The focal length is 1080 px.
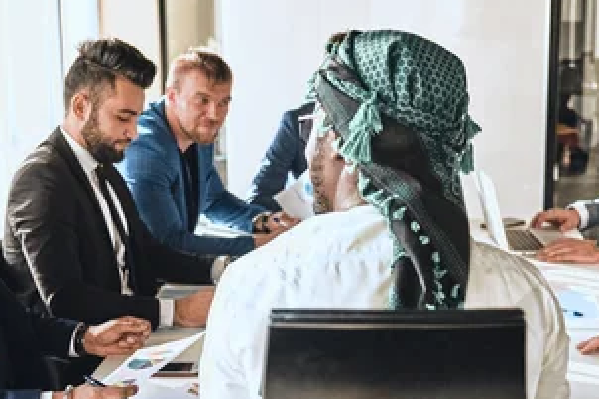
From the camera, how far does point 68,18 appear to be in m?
6.31

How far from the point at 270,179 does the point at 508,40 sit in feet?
6.55

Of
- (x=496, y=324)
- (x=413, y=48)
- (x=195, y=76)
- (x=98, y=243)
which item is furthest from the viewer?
(x=195, y=76)

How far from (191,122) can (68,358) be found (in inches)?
43.1

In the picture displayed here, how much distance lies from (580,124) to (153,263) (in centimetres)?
365

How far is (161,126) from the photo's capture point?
3.75 m

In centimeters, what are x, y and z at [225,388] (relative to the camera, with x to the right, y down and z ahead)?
(-11, 28, 160)

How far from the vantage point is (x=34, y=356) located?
2.66 m

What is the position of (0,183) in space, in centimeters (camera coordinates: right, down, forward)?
(-148, -8, 551)

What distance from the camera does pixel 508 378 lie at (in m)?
1.28

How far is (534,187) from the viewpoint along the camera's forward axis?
5999 millimetres

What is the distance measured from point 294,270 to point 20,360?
1319 mm

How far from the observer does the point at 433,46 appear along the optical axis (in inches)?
61.1

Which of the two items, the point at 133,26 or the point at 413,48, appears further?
the point at 133,26

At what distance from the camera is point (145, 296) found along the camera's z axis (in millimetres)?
3037

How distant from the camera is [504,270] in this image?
1618mm

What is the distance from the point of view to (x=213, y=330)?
160cm

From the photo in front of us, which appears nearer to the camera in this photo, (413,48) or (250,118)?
(413,48)

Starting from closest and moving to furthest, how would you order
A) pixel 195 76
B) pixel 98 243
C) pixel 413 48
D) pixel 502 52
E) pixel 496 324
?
pixel 496 324 → pixel 413 48 → pixel 98 243 → pixel 195 76 → pixel 502 52

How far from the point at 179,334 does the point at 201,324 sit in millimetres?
75

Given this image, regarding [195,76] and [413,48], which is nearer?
[413,48]

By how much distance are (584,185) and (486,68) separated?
1.03 metres

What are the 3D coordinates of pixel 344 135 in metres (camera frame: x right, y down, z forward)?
(0.06, -0.09, 1.55)
